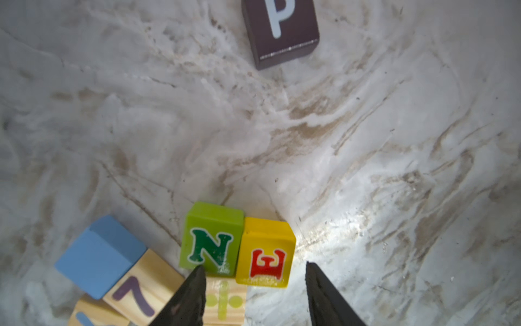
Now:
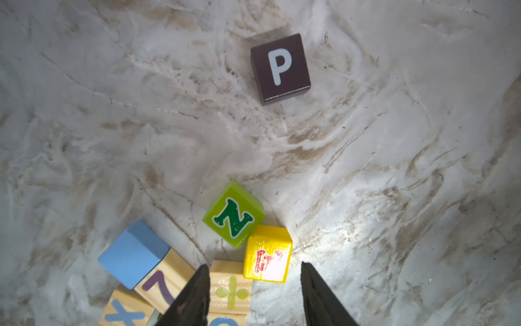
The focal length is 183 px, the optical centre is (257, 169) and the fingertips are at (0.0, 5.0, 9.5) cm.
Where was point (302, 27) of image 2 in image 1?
out of view
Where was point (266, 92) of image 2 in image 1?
[261, 48]
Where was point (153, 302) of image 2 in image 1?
[127, 314]
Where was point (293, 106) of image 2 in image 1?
[296, 71]
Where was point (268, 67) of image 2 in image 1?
[264, 12]
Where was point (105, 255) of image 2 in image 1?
[63, 260]
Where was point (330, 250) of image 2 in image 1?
[338, 247]
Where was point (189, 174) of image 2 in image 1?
[168, 157]
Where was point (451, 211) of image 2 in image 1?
[481, 199]
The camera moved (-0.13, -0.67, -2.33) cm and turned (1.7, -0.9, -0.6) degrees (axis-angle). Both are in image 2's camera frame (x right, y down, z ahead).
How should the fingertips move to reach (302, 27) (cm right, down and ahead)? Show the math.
In image 1: out of view, so can't triangulate
Estimated depth ~ 11.6 cm
Right of the camera ~ 2.9 cm
Down from the camera ~ -8.4 cm
From the fingertips = (right, down, depth) - fingertips = (2.9, -8.4, 11.6) - (0.0, 5.0, 9.5) = (2.9, -13.4, 2.1) cm
Is that point where the fingertips would close? no
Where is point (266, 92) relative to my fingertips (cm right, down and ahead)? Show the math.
In image 1: (261, 48)
Lens distortion: small
Without the rotation = (261, 48) rotated by (-1.7, 0.9, 0.6) degrees = (265, 56)
Disparity in y = 56 - 92 = -36 px
Pixels from centre = 56 - 169 = -113 px
Depth = (focal length * move down - pixels from centre * move ahead) / disparity = (183 * (-0.67) - (-113) * (-2.33)) / (-36) = (-122.61 - 263.29) / (-36) = -385.9 / (-36) = 10.7 cm
Right of the camera ~ 0.5 cm
Down from the camera ~ -4.2 cm
From the fingertips = (right, down, depth) - fingertips = (0.5, -4.2, 10.7) - (0.0, 5.0, 9.5) = (0.5, -9.2, 1.2) cm
Is that point where the fingertips would close? no
